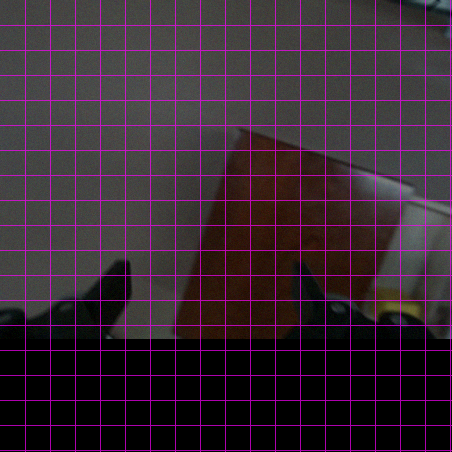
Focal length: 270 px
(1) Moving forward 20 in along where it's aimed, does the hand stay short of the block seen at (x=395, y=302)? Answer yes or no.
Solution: No.
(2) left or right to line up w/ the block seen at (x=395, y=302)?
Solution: Right.
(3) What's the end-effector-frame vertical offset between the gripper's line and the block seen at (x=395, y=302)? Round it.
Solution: 7 in down.
